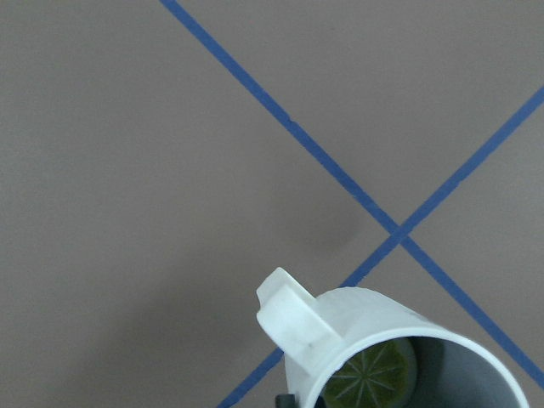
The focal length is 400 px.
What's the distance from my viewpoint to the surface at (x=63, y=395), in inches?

13.0 in

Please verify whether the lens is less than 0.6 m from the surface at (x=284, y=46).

Yep

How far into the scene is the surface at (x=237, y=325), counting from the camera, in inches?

13.0 in

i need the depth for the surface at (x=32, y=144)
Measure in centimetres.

33.6 cm

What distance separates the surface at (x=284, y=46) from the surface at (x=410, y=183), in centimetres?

15.7 cm

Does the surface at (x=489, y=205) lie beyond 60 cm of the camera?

Nope

